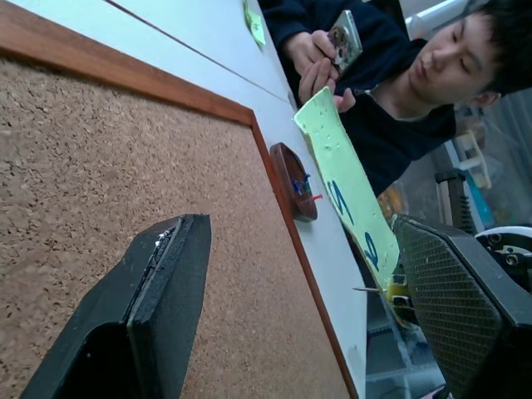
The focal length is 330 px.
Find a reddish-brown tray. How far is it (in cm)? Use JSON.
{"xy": [292, 179], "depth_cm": 36.2}
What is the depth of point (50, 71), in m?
0.111
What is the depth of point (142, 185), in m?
0.135
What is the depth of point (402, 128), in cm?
77.5
